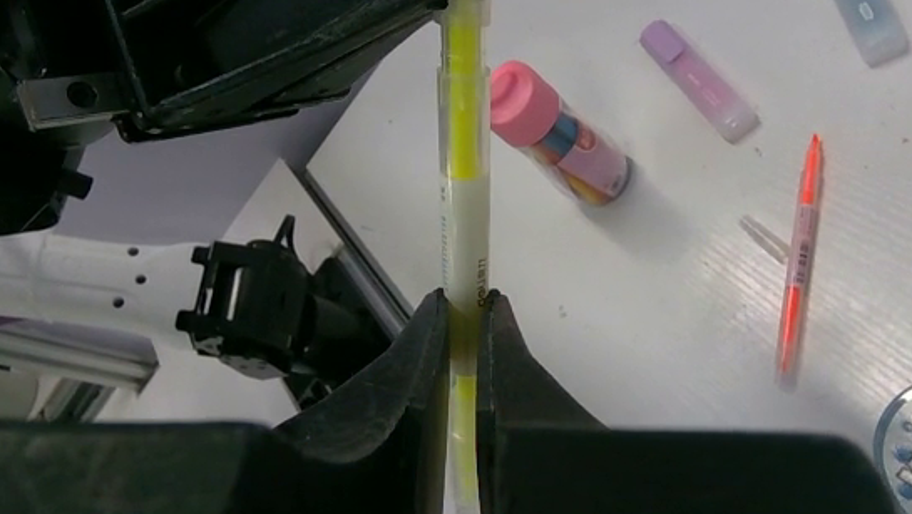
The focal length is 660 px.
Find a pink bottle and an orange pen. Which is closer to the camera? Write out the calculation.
Pink bottle: at (559, 134), depth ≈ 39.3 cm
Orange pen: at (797, 258), depth ≈ 35.5 cm
Depths: 35.5 < 39.3
Closer: orange pen
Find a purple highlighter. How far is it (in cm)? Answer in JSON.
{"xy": [698, 81], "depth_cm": 43.0}
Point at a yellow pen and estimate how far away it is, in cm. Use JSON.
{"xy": [464, 114], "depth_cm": 12.0}
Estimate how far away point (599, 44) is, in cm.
51.6
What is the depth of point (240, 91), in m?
0.137
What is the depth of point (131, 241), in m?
0.711
